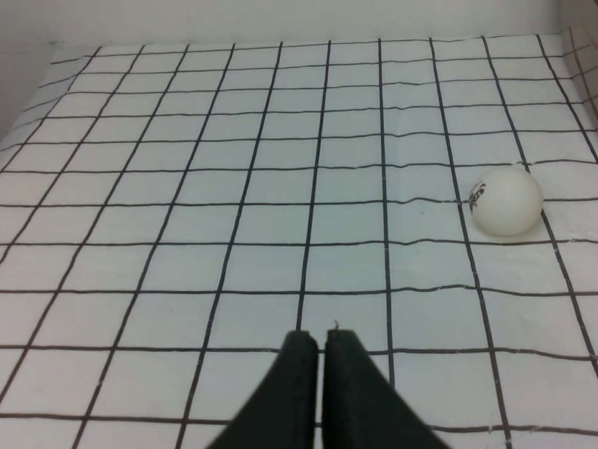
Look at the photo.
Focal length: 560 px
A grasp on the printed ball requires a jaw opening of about 0.040 m.
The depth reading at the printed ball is 0.314 m.
